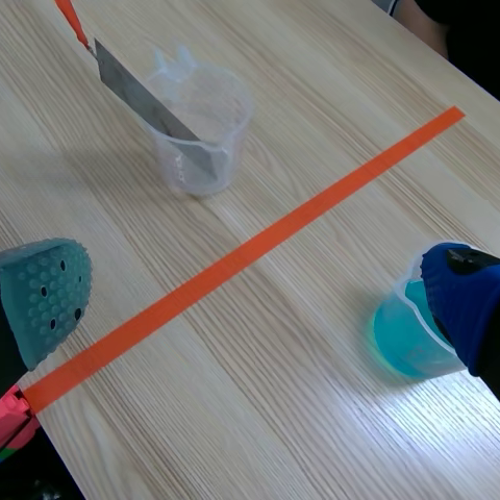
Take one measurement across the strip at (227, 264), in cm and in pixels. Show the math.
Physical size ≈ 53.3 cm
Edges: (29, 403), (454, 107)
Size in the image = √((454 - 29)² + (403 - 107)²) = 518 px
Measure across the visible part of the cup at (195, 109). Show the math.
Physical size ≈ 11.4 cm
Edges: (175, 189), (207, 63)
Size in the image = √((207 - 175)² + (189 - 63)²) = 130 px
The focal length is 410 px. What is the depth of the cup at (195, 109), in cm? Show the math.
Depth = focal length × physical size / size in the image = 410 × 11.4 / 130 = 36.0 cm
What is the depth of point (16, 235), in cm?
34.5
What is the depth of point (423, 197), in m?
0.437
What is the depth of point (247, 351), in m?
0.332
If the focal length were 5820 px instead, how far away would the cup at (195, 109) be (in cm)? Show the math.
Depth = focal length × physical size / size in the image = 5820 × 11.4 / 130 = 510.4 cm
